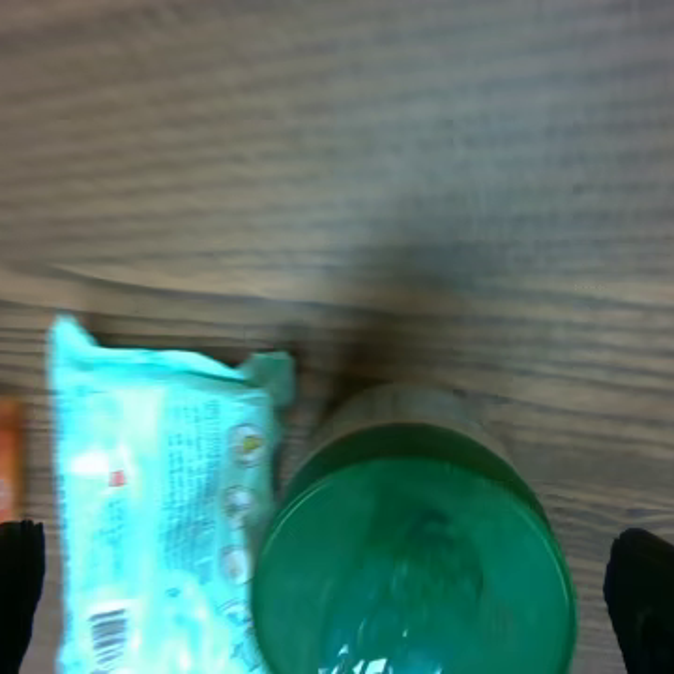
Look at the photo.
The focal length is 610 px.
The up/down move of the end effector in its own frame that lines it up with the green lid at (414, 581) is 0.015 m down.
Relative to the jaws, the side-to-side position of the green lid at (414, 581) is 0.016 m to the right.
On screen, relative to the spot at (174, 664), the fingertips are higher.
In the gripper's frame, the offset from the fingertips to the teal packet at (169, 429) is 0.048 m to the left, 0.030 m down and 0.081 m forward.
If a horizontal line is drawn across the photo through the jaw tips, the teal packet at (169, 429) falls above it.
